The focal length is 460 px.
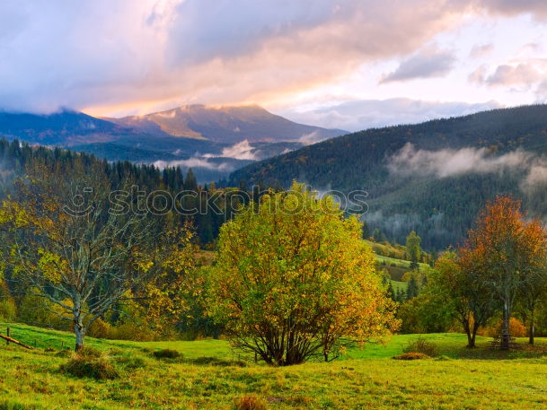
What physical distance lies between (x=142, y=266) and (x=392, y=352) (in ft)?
102

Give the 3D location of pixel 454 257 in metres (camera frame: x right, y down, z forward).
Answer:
(22.06, 6.50, 60.06)

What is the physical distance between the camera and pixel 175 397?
1512cm

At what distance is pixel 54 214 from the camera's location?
30721mm

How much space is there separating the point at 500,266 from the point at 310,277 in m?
32.5

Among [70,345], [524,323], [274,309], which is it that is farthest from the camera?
[524,323]

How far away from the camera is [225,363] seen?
2379 centimetres

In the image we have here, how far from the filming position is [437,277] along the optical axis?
55614 mm

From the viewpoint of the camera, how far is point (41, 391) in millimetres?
13650

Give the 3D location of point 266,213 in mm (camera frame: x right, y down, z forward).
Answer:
(-579, 567, 31248)

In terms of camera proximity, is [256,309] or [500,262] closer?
[256,309]

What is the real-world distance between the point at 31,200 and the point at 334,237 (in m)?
21.2

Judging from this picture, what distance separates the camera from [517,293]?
54.7 m

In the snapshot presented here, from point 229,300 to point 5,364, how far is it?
1454cm

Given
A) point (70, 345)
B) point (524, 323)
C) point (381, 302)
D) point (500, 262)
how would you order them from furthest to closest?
point (524, 323) > point (500, 262) > point (70, 345) > point (381, 302)

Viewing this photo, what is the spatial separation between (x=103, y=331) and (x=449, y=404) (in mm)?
61192

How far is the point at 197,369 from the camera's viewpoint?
20681 mm

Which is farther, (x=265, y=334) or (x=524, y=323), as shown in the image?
(x=524, y=323)

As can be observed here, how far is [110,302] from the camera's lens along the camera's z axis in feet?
103

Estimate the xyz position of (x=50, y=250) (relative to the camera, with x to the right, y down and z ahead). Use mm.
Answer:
(-16472, 3412, 31987)

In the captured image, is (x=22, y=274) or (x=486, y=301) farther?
(x=486, y=301)

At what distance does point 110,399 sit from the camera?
45.8 ft

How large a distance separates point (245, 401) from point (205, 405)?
1.32 meters
